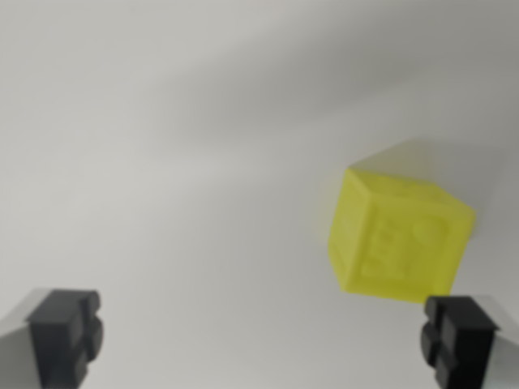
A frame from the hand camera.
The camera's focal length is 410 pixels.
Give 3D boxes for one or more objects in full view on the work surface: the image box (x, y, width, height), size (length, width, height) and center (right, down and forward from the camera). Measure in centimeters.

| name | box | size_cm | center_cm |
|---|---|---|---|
| yellow cube | [328, 169, 147, 134] | [5.6, 5.5, 5.6] | [7.2, 2.0, 22.9] |

